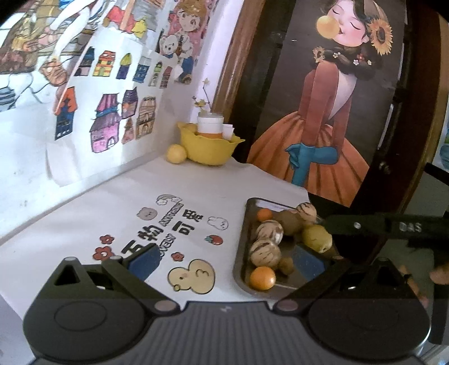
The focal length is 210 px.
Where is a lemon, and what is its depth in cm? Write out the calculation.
Pixel: (176, 154)
Edge pixels: (172, 163), (181, 145)
Apparent span = √((181 − 172)² + (163 − 145)²) = 20 px
True span ≈ 5.7 cm
Distance = focal length × true span ÷ apparent span = 210 × 5.7 ÷ 20 = 59.9 cm
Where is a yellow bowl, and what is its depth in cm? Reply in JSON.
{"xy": [209, 147], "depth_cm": 58.8}
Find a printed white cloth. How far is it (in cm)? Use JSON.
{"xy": [174, 225], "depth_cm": 34.9}
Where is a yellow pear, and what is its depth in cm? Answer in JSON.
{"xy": [317, 239], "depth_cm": 35.2}
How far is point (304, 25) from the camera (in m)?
0.671
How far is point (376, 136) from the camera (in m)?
0.791
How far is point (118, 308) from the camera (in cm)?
5.2
